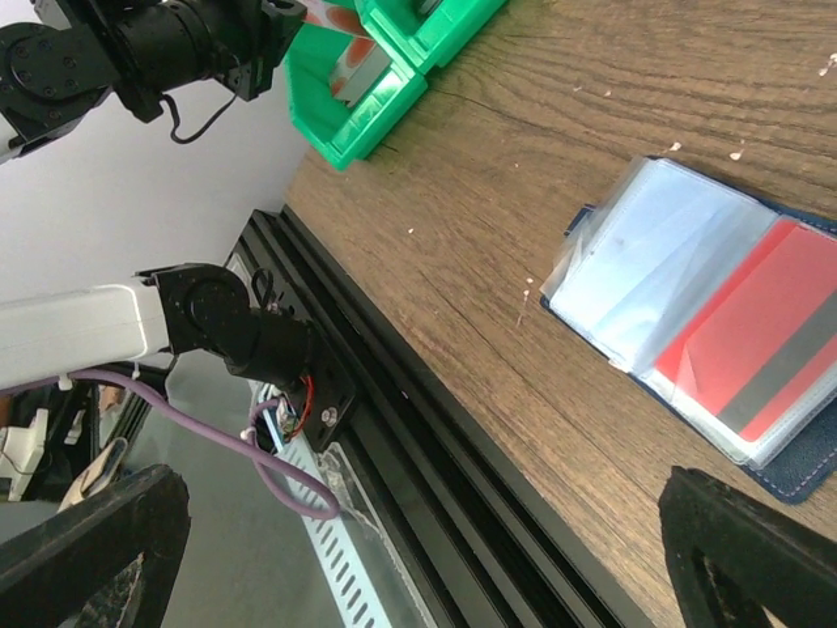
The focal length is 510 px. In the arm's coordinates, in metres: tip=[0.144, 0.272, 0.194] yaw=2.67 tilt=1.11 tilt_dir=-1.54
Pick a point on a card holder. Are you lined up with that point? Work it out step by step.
Card holder: pixel (798, 471)
Going straight down, the gripper lands at: (730, 538)
Offset right in the picture ≈ 0.031 m
Offset up in the picture ≈ 0.023 m
Picture right, in the arm's axes = (cos(yaw), sin(yaw)) = (cos(2.67), sin(2.67)) = (-0.891, 0.454)
Picture up, in the arm's axes = (-sin(yaw), cos(yaw)) = (-0.454, -0.891)
Move = offset right × picture right + offset up × picture up = 0.031 × (-0.891, 0.454) + 0.023 × (-0.454, -0.891) = (-0.038, -0.006) m
New position = tip + move = (0.144, 0.272) + (-0.038, -0.006) = (0.106, 0.266) m
Distance to move = √((-0.038)² + (-0.006)²) = 0.038 m
Lined up (within 0.02 m)? 0.038 ≥ 0.02, so no
